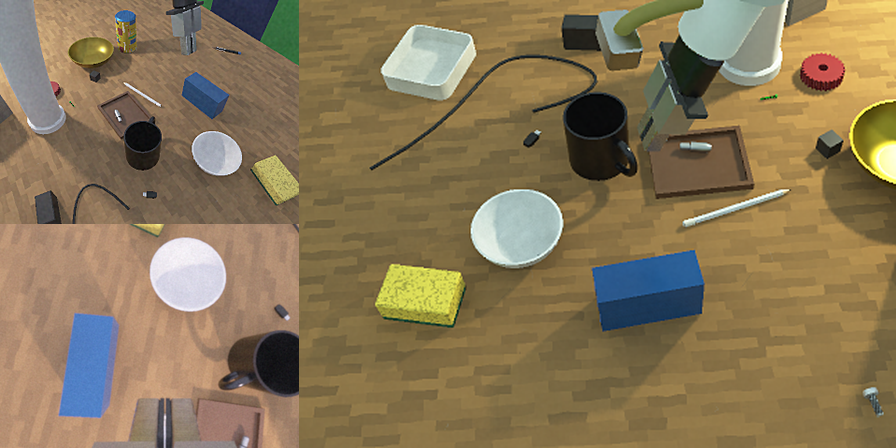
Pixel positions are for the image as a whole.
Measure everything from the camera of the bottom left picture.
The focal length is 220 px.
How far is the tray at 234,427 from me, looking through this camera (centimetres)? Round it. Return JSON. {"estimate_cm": 32}
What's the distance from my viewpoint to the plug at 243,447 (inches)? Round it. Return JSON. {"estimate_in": 12}
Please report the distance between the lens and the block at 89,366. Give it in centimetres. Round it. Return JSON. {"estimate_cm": 26}
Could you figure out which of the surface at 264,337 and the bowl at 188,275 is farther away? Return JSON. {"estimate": "bowl at 188,275"}
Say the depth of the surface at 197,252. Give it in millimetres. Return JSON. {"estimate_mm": 323}
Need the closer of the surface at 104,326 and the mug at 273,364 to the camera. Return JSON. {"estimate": "surface at 104,326"}
